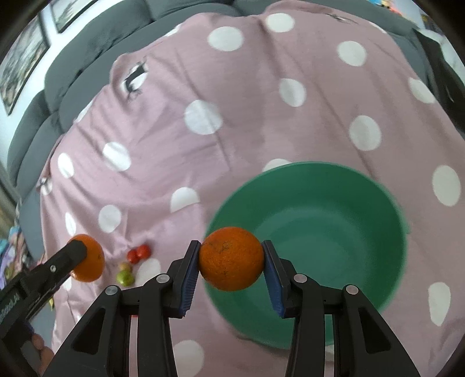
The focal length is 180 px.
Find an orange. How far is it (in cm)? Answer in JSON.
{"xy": [231, 258], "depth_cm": 9.2}
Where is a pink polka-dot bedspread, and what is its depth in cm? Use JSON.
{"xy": [225, 100], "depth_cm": 29.5}
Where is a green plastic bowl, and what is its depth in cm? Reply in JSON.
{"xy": [328, 219], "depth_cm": 21.6}
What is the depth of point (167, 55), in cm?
24.8
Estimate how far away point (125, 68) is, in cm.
27.0
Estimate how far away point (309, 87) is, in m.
0.297
